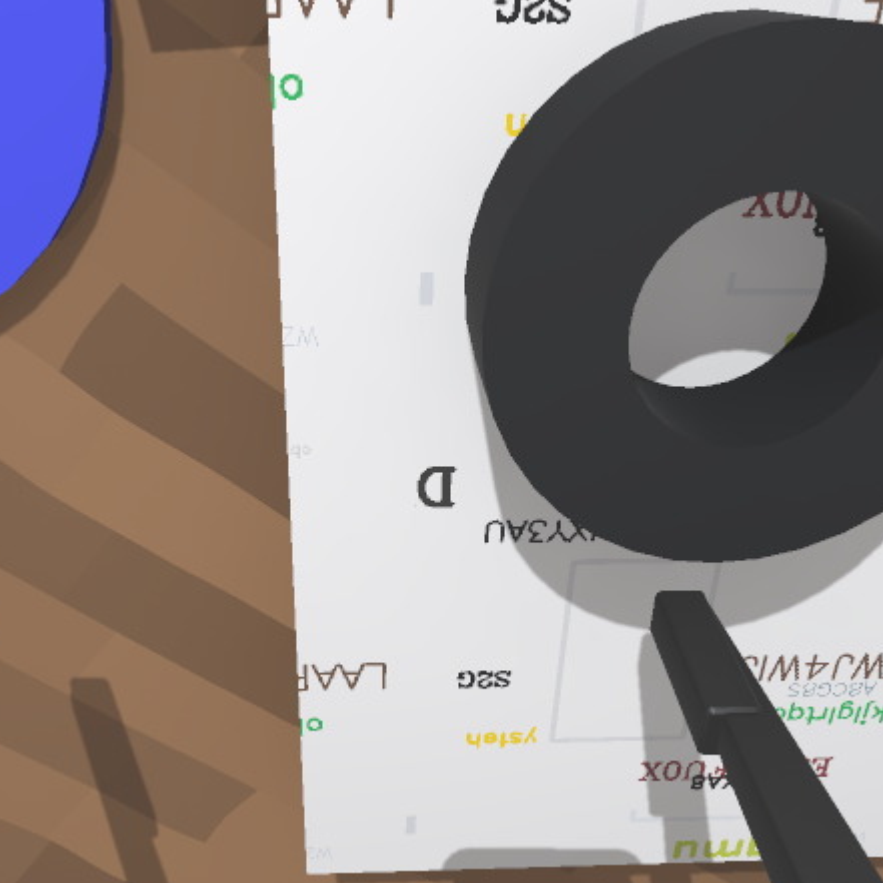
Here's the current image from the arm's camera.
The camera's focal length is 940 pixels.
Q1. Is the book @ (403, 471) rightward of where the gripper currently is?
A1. Yes

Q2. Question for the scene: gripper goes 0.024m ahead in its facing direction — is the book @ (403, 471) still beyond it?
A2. No

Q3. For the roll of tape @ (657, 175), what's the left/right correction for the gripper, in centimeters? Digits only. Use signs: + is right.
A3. +4.0

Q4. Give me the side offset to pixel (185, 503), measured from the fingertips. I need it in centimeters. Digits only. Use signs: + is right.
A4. -2.5

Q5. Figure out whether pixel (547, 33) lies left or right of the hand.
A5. right

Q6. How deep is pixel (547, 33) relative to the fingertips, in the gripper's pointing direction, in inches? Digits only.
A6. 0.5

